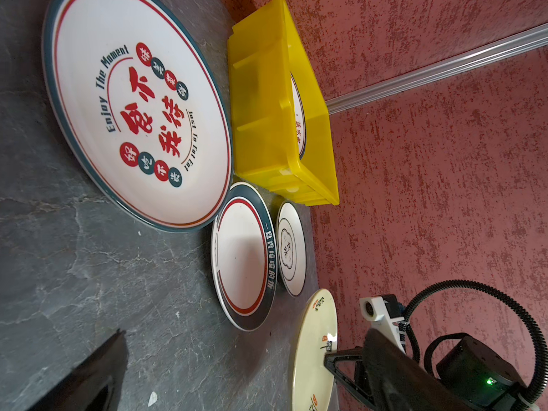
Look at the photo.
### From this vantage point, how far off is point x=376, y=336?
(A) 93 millimeters
(B) 318 millimeters
(C) 50 millimeters
(D) 172 millimeters
A

### Distance from point x=395, y=285 to point x=376, y=336?
(A) 2137 millimeters
(B) 730 millimeters
(C) 427 millimeters
(D) 1249 millimeters
B

### Give the range difference of point x=395, y=285 relative to point x=253, y=231.
(A) 770 millimeters
(B) 364 millimeters
(C) 3442 millimeters
(D) 1627 millimeters
B

### Distance, point x=253, y=231 to point x=53, y=11?
(A) 174 millimeters
(B) 513 millimeters
(C) 299 millimeters
(D) 101 millimeters
C

